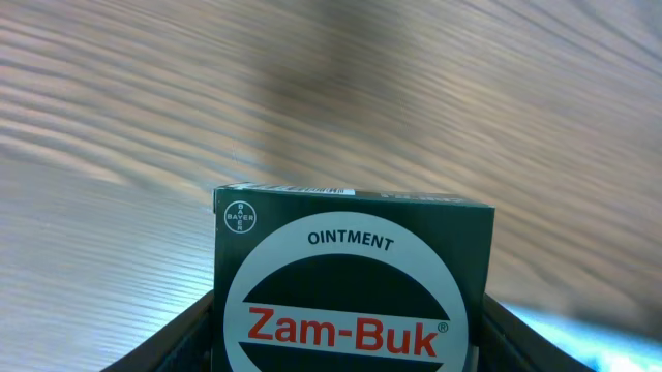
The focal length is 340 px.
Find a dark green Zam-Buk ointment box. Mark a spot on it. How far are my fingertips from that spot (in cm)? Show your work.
Where the fingertips would meet: at (330, 305), depth ≈ 9.5 cm
Dark green Zam-Buk ointment box: at (350, 278), depth ≈ 7.7 cm
Forward = object depth - fingertip depth = 7.7 - 9.5 = -1.8 cm
Right of the fingertips ≈ 0.5 cm
Down from the fingertips ≈ -1.3 cm
Total distance = √(forward² + right² + down²) = √((-1.8)² + 0.5² + (-1.3)²) = 2.3 cm
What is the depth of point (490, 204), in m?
0.260
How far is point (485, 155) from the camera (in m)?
0.259
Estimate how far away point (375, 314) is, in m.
0.076
